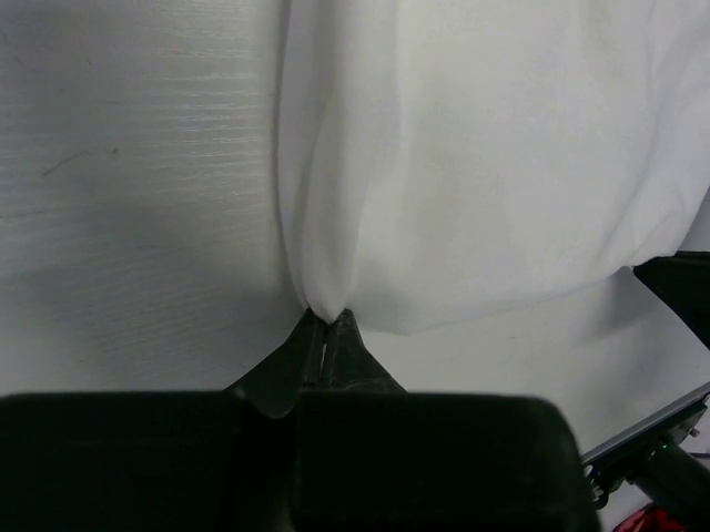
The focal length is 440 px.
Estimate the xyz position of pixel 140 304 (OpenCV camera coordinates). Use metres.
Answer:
(-0.056, 0.009, 0.119)

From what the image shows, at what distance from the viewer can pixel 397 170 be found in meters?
0.133

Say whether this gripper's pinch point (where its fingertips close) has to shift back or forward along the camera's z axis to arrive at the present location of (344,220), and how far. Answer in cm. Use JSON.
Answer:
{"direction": "back", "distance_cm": 2.0}

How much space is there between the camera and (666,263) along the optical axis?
0.212 meters

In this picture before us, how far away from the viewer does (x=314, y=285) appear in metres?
0.136

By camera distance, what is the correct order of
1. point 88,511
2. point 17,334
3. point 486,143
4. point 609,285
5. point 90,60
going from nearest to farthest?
point 88,511 < point 90,60 < point 17,334 < point 486,143 < point 609,285

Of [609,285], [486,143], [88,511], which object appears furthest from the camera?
[609,285]

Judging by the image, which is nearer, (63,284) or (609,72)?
(63,284)

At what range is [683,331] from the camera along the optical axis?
0.357m

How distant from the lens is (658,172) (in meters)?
0.195

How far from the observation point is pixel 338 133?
0.385 feet

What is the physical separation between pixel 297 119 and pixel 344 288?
5.4 centimetres

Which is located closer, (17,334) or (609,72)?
(17,334)

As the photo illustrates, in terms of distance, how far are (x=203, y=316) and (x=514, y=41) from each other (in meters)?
0.125

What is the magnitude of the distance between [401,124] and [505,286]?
8.5 cm

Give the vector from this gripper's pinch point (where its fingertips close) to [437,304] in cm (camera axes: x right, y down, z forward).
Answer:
(3.9, -0.4, 1.2)

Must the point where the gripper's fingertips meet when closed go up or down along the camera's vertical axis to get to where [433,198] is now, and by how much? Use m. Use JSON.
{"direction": "up", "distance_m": 0.040}

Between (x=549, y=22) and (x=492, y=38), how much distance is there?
0.022 meters

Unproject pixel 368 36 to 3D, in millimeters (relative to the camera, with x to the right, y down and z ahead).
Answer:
(6, -58, 108)

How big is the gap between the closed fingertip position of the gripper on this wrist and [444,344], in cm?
7.2

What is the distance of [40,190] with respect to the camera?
0.308 ft

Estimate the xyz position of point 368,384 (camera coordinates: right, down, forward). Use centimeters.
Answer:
(0.4, 2.2, 8.4)

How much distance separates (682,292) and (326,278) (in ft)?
0.619

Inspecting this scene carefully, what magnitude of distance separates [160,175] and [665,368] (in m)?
0.447

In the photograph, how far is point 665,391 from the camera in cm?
42.7

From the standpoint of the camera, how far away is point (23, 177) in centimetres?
9.1

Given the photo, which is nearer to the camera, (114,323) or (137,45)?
(137,45)
